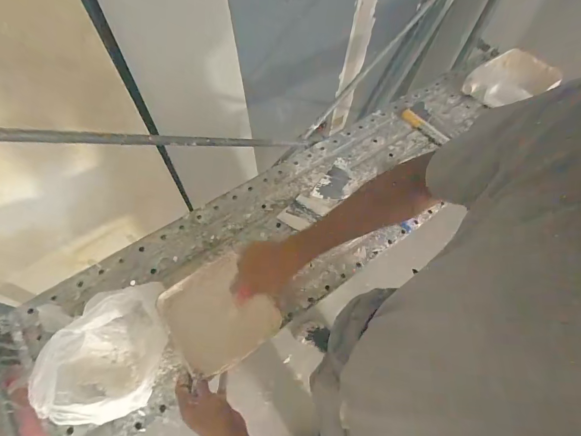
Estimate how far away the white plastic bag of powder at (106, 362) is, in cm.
61.6
